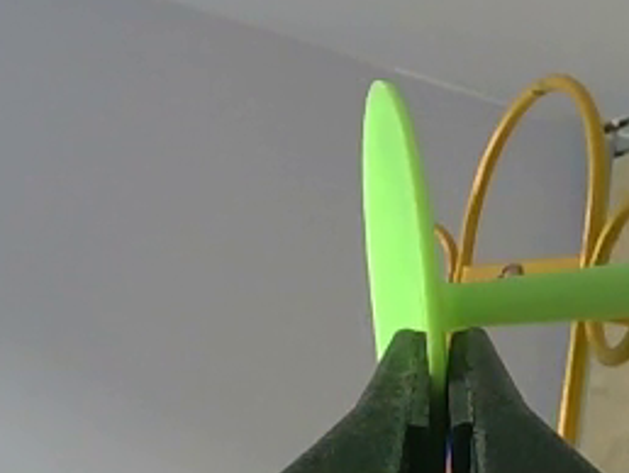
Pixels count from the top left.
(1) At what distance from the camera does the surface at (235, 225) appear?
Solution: 75.5 cm
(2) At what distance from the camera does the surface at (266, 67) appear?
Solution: 77.4 cm
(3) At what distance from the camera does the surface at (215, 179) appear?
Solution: 75.4 cm
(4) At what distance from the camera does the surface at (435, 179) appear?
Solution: 81.1 cm
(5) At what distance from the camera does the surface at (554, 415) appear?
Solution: 80.5 cm
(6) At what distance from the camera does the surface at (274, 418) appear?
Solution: 74.6 cm
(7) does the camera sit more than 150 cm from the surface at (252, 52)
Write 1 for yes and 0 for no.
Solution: 0
